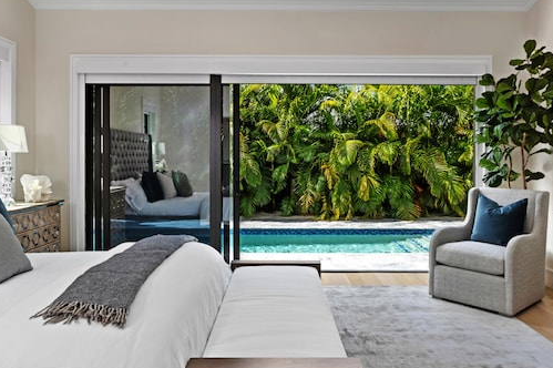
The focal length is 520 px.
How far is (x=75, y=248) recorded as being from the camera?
196 inches

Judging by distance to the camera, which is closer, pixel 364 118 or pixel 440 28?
pixel 440 28

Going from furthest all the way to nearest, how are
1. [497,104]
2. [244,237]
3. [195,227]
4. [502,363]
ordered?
[244,237] > [195,227] > [497,104] > [502,363]

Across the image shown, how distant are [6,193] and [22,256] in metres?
1.99

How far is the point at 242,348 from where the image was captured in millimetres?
1830

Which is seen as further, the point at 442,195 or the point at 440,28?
the point at 442,195

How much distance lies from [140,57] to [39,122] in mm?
1126

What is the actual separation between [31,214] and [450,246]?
3264 mm

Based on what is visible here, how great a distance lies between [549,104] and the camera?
4.22 m

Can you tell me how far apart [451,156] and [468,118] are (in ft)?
2.66

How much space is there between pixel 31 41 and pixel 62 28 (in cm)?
30

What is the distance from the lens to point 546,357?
2890 millimetres

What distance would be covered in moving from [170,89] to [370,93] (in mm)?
4390

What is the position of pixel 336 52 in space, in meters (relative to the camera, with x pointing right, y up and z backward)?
(0.56, 1.23, -4.83)

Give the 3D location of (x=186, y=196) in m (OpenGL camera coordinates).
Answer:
(-0.87, -0.12, -5.07)

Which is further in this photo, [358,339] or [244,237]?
[244,237]

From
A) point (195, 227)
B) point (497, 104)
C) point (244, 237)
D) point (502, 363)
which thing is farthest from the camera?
point (244, 237)

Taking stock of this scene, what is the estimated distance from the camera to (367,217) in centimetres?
868

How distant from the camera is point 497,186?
14.9 ft

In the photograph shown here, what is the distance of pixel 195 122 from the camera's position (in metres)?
4.99

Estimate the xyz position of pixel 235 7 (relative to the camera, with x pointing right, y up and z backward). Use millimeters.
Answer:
(-381, 1644, -4797)

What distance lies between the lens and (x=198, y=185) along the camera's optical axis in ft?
16.5

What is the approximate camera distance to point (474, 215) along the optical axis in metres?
4.34
